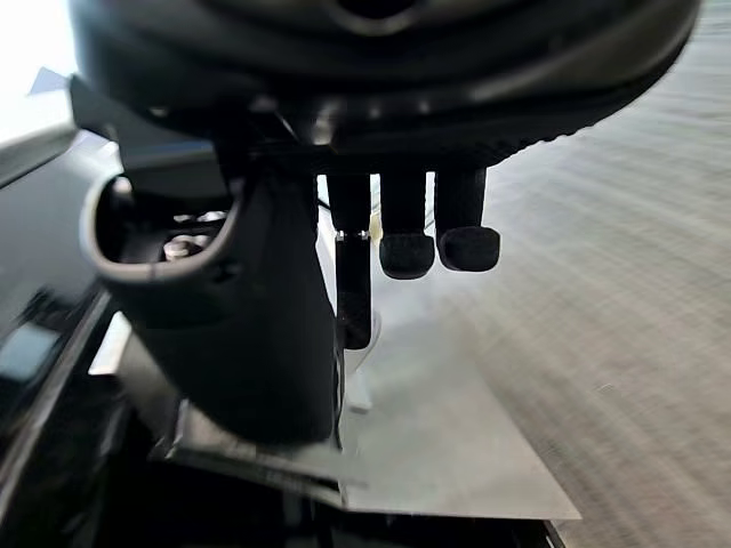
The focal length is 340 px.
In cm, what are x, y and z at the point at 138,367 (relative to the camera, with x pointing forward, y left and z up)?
(15.5, 10.5, -4.0)

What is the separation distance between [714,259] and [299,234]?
2.358ft

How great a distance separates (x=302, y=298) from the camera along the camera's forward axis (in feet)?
0.237

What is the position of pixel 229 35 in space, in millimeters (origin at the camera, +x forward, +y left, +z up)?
(39, 16, 27)

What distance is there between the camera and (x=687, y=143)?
0.646m

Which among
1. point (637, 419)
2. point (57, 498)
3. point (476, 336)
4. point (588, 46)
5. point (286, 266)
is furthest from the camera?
point (476, 336)

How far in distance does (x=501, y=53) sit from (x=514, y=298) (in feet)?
2.583

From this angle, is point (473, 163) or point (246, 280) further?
point (473, 163)

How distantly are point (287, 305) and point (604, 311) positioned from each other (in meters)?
0.703

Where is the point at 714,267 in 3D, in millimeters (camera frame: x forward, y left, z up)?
(529, -529, 15)

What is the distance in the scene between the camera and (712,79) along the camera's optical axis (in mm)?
661

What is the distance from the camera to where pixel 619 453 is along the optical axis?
1.677 ft

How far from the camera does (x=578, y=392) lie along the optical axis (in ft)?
1.945

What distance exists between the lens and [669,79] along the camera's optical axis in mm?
731

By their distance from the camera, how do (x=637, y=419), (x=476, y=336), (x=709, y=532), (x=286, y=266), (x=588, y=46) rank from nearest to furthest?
(x=588, y=46) < (x=286, y=266) < (x=709, y=532) < (x=637, y=419) < (x=476, y=336)

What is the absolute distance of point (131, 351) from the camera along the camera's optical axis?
155 millimetres

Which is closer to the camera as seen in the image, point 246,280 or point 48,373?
point 246,280

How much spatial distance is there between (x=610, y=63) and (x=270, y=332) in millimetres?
66

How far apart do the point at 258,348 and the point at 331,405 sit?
0.059 metres

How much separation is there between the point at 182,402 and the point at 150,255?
0.131 metres

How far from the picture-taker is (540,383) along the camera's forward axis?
64.4cm

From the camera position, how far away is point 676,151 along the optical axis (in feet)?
2.142

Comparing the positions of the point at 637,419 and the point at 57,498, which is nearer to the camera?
the point at 57,498
